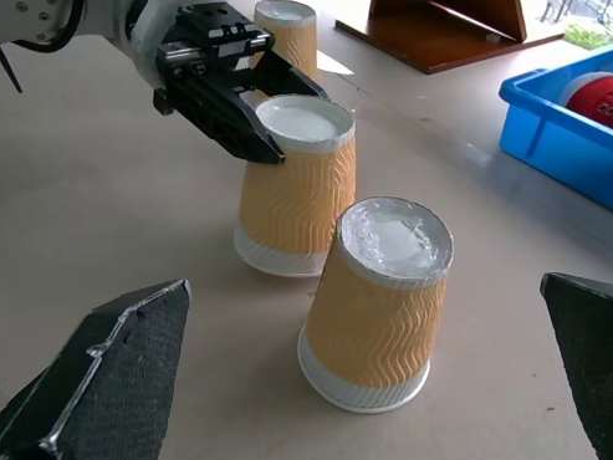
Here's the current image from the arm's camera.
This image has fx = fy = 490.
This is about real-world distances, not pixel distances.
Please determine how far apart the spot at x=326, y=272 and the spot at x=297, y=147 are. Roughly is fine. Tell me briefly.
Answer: Looks like 7 cm.
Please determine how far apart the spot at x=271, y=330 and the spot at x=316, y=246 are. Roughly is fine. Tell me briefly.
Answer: Looks like 5 cm.
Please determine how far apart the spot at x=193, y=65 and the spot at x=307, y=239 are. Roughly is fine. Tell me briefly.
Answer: Looks like 12 cm.
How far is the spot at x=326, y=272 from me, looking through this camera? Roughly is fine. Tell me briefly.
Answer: Around 23 cm.
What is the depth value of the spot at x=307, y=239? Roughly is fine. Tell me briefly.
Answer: Around 29 cm.
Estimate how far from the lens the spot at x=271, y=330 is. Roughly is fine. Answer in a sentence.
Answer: I'd say 28 cm.
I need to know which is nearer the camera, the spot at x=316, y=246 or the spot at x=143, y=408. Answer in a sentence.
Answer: The nearer one is the spot at x=143, y=408.
